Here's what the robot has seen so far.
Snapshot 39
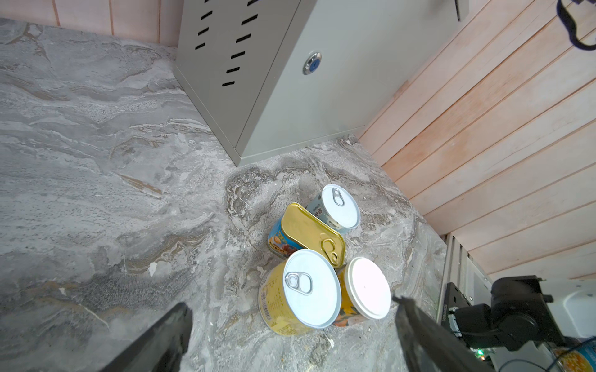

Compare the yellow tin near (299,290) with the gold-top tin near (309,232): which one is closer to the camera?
yellow tin
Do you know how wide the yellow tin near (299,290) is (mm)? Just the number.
93
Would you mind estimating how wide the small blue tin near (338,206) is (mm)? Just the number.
75
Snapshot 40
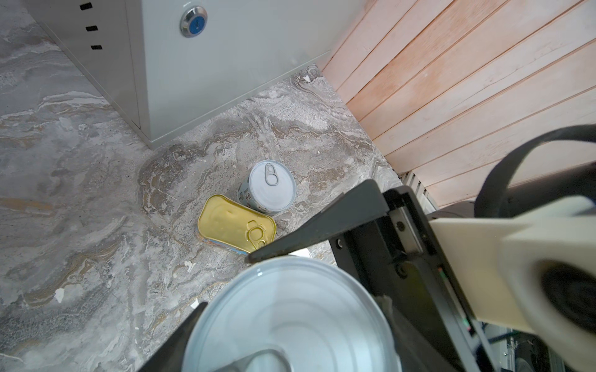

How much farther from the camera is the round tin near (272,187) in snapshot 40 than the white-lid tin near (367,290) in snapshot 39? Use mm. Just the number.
62
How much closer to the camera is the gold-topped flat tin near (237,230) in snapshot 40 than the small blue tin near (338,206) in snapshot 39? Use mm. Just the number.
53
